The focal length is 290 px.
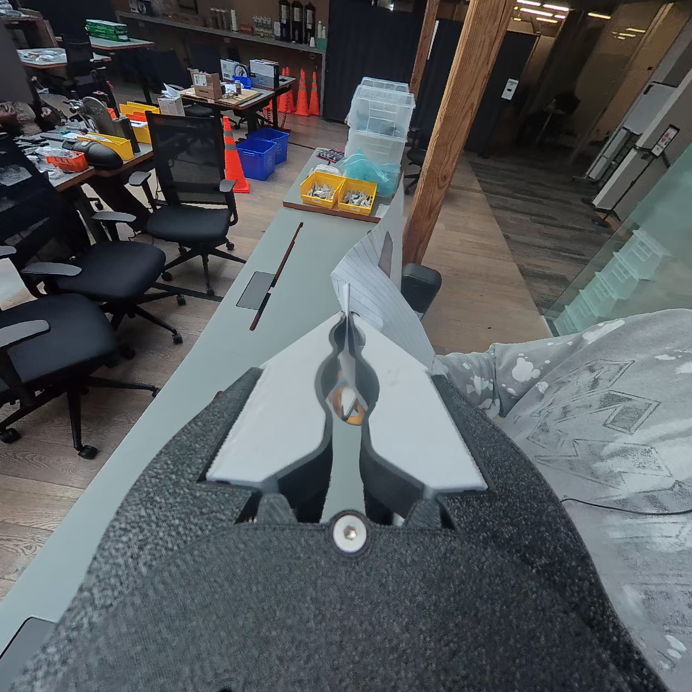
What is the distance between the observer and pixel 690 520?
0.797 feet

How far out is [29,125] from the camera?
1803 mm

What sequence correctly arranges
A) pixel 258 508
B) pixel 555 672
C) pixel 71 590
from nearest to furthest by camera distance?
pixel 555 672 → pixel 258 508 → pixel 71 590

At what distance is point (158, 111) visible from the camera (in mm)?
2560

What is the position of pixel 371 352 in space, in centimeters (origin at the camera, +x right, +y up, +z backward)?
(0.9, -0.2, -10.6)

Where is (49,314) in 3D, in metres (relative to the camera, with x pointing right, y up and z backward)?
(-1.355, 0.146, -1.328)

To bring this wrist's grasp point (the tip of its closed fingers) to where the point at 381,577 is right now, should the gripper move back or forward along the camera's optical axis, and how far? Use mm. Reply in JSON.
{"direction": "back", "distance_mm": 106}

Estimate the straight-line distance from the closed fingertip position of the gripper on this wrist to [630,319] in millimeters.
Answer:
440

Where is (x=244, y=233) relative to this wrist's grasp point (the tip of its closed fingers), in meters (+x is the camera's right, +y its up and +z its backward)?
(-1.015, 1.109, -2.752)

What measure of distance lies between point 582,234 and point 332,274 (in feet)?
17.230

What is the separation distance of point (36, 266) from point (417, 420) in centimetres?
197.8

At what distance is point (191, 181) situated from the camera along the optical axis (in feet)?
7.097

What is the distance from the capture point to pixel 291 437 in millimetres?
74

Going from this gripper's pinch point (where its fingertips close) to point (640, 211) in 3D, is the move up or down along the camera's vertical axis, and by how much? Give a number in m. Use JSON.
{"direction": "up", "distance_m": 0.865}

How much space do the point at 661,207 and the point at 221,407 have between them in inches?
109.09

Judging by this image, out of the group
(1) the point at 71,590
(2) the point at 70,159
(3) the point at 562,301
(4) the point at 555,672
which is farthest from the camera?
(3) the point at 562,301

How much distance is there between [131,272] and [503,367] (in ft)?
6.212

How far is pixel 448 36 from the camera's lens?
4677 mm

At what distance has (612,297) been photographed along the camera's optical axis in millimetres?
2054

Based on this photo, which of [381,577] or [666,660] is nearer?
[381,577]

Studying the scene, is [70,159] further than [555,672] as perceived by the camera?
Yes

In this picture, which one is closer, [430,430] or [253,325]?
[430,430]

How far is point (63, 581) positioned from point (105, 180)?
238.0 cm

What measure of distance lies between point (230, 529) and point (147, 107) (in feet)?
11.910

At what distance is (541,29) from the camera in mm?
4897

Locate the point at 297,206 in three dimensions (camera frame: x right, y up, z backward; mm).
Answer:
(-300, 868, -1808)

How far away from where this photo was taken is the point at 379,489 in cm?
7.4
